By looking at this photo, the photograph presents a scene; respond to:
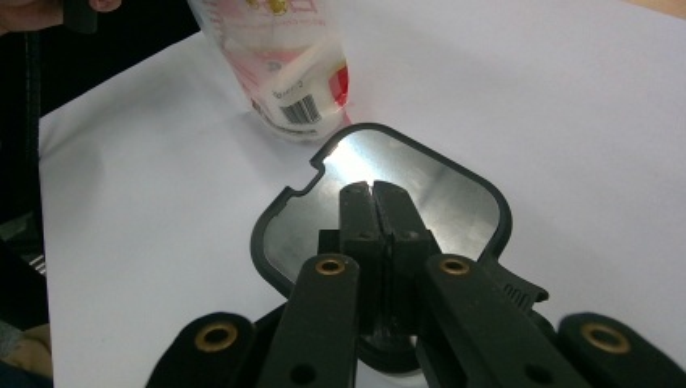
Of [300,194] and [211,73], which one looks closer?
[300,194]

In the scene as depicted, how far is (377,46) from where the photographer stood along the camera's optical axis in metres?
0.332

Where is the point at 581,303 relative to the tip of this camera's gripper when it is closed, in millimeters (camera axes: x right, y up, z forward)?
(111, -48, 62)

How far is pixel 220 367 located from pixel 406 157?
21.5 centimetres

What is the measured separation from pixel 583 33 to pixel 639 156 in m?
0.125

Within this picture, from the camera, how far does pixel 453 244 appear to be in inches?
7.95

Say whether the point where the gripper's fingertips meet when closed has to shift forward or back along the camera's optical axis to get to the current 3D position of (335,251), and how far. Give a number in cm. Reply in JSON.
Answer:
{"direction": "back", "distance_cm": 2.2}

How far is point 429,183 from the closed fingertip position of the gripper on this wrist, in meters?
0.129

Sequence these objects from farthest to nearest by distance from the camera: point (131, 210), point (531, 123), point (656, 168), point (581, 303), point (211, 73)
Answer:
point (211, 73) → point (131, 210) → point (531, 123) → point (656, 168) → point (581, 303)

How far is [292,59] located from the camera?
0.214 meters

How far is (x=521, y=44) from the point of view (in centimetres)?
28.7

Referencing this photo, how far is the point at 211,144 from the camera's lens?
1.017ft

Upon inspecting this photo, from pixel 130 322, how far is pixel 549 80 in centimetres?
34.2

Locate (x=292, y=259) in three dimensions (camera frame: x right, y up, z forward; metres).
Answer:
(-0.032, -0.042, 0.223)

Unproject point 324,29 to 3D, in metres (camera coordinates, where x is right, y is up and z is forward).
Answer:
(-0.011, 0.099, 0.212)

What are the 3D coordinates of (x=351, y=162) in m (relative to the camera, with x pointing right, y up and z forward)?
(0.007, 0.023, 0.258)

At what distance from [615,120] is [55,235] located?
43.7 cm

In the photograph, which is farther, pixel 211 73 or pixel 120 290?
pixel 211 73

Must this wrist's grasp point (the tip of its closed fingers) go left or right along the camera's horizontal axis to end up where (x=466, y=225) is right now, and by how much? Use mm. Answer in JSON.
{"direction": "right", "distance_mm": 65}

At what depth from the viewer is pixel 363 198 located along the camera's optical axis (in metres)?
0.109

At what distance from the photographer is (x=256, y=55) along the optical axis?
218 millimetres

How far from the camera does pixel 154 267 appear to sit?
10.02 inches

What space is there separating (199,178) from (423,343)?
0.851ft

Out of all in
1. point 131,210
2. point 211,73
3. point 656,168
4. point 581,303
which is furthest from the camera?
point 211,73

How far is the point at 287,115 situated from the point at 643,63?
252mm

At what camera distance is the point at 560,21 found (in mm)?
290

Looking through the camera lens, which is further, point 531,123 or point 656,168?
point 531,123
